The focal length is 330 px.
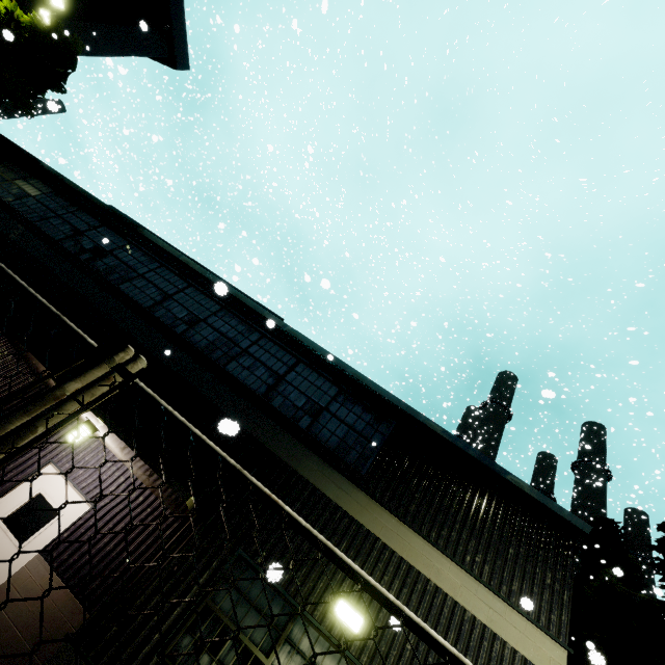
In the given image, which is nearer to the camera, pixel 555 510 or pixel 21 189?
pixel 555 510

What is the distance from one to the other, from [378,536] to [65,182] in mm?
13982

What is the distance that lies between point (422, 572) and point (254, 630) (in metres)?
2.75

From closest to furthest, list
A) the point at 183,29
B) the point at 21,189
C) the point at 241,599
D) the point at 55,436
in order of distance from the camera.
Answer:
1. the point at 241,599
2. the point at 55,436
3. the point at 21,189
4. the point at 183,29

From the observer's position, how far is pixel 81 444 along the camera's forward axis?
771cm

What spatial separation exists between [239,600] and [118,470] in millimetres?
4349

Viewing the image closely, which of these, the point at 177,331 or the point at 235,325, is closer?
the point at 177,331

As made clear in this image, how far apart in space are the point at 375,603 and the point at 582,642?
13168 millimetres

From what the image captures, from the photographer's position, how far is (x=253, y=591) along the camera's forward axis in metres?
5.06

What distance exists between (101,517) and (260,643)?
4.34m

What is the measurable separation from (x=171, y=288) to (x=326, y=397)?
5236 millimetres

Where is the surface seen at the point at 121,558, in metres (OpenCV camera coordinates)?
(-4.11, 4.39, 6.46)

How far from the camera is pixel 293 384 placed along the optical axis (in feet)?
25.4

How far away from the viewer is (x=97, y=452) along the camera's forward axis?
25.1ft

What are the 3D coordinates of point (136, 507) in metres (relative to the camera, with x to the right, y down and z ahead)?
(-4.17, 3.73, 7.08)

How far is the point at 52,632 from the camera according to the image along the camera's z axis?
5637 mm

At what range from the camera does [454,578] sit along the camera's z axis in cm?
558

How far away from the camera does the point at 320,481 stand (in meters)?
6.22

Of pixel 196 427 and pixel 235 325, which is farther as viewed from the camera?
pixel 235 325

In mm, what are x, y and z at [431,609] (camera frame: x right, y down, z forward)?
(1560, 4353, 5227)

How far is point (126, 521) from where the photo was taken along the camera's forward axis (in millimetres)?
6883

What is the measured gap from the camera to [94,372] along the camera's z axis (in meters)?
1.34

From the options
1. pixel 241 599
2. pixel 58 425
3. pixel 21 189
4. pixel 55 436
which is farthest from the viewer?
pixel 21 189
